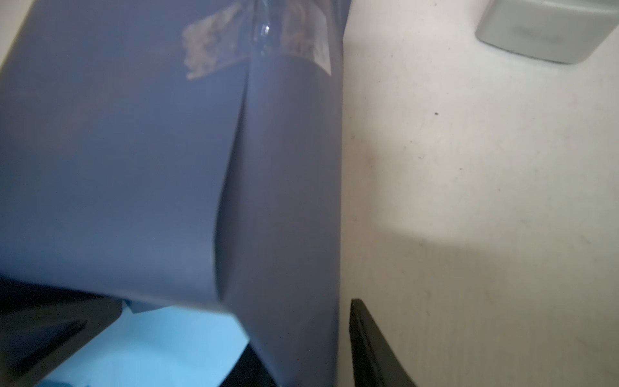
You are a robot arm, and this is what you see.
The surface at (216, 343) is at a depth of 118 mm.
With the surface at (520, 356) set to zero depth, the surface at (362, 56) sits at 52 mm.
A string stretched from the surface at (520, 356) to the surface at (465, 133) would measure 95 mm.
